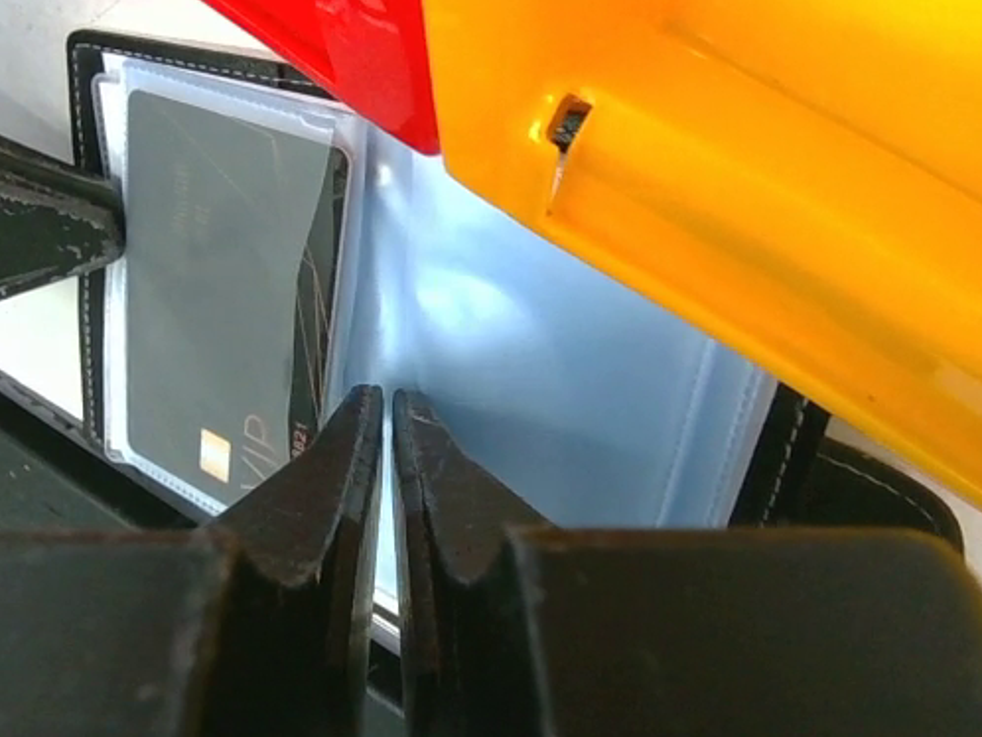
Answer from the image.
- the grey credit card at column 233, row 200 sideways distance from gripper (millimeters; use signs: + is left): 30
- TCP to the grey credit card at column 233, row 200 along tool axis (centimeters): 3
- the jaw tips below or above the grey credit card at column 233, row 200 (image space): below
